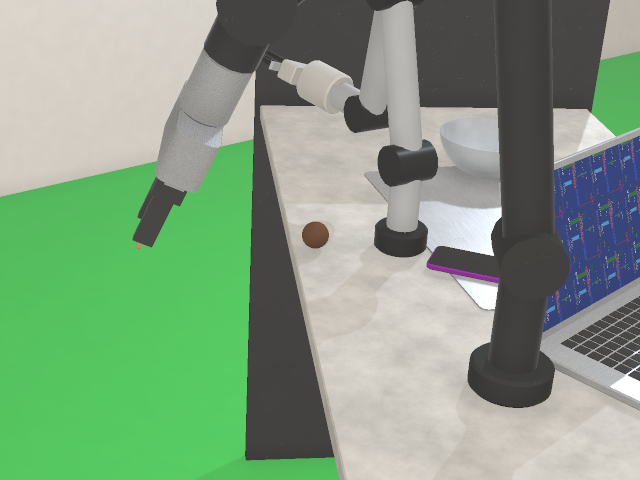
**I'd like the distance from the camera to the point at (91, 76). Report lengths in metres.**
3.91

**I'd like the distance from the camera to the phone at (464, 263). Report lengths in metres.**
1.53

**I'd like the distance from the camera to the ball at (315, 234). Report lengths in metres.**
1.55

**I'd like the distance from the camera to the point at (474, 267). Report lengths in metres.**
1.52

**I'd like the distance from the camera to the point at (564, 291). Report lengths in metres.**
1.37

